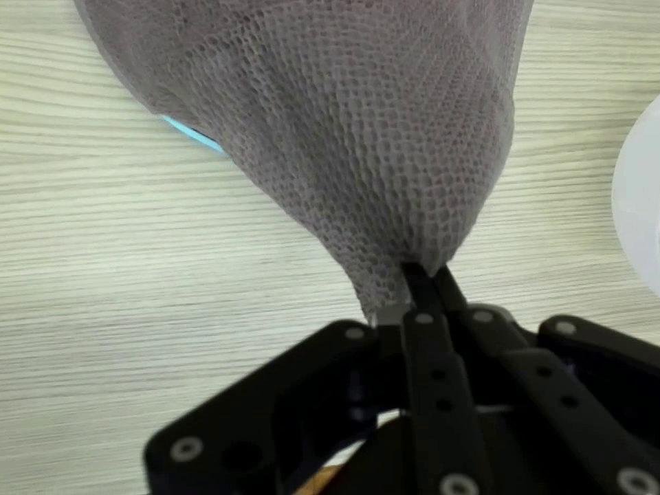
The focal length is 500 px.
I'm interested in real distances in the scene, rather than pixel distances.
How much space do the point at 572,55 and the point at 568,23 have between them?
21 mm

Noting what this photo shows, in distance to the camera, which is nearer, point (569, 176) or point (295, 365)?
point (295, 365)

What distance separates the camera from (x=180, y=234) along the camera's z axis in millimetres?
338

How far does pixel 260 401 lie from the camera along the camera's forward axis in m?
0.096

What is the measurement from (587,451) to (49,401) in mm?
379

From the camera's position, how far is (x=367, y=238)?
0.166 meters

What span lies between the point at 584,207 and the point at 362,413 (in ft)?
1.101

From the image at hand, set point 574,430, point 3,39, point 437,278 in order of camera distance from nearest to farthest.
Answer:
1. point 574,430
2. point 437,278
3. point 3,39

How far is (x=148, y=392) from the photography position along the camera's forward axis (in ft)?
1.220

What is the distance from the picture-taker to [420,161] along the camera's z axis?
0.157 m

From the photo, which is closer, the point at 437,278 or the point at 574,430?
the point at 574,430

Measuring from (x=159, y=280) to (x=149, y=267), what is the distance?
0.012m

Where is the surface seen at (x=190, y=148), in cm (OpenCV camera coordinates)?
(-8.9, -6.4, 32.1)

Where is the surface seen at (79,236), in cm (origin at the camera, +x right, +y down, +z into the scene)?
(-16.2, -0.7, 32.6)

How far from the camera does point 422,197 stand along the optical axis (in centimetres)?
15.5

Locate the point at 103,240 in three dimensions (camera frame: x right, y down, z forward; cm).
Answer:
(-14.8, -0.4, 33.0)

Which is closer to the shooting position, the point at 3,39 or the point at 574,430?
the point at 574,430

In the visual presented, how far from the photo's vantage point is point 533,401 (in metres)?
0.088

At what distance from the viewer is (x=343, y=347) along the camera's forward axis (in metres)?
0.113

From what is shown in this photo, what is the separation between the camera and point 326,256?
0.362 metres

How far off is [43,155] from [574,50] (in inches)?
13.99

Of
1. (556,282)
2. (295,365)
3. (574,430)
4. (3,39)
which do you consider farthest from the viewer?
(556,282)

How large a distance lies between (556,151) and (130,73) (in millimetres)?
292
